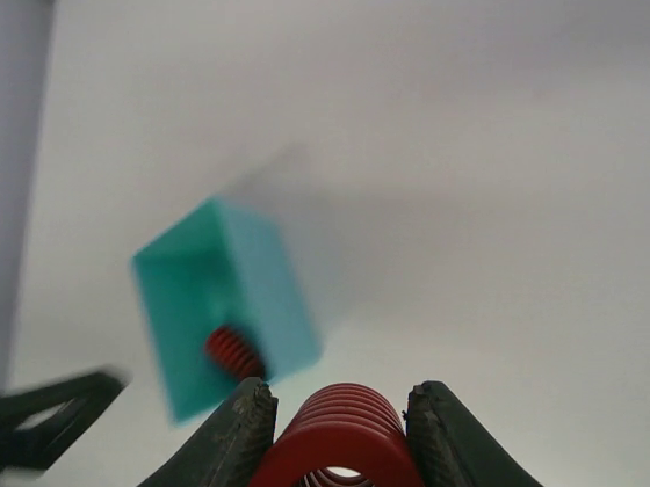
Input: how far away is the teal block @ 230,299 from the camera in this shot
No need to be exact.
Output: approximately 0.41 m
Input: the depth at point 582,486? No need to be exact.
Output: approximately 0.26 m
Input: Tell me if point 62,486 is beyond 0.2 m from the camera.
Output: yes
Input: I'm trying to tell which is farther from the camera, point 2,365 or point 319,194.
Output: point 2,365
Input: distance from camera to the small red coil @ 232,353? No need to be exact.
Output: approximately 0.36 m
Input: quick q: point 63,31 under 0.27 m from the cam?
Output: no
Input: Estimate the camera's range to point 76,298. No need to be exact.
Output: approximately 0.53 m
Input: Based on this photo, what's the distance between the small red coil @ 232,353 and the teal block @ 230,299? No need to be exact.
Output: approximately 0.06 m
